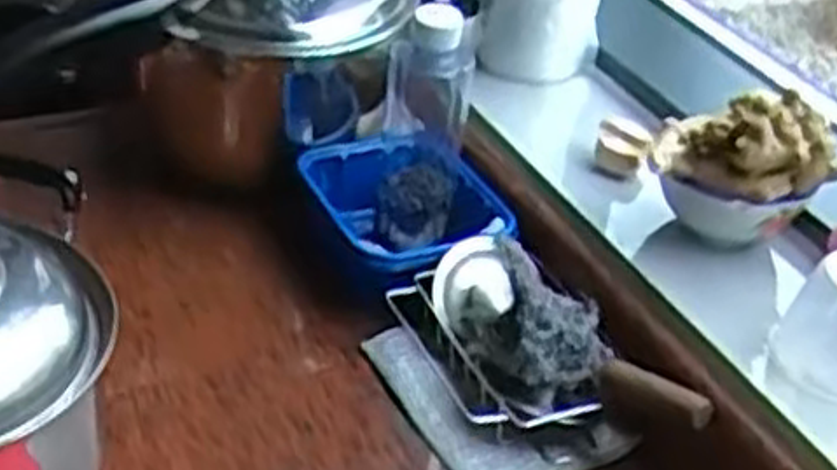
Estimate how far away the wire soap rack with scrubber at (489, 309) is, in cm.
73.2
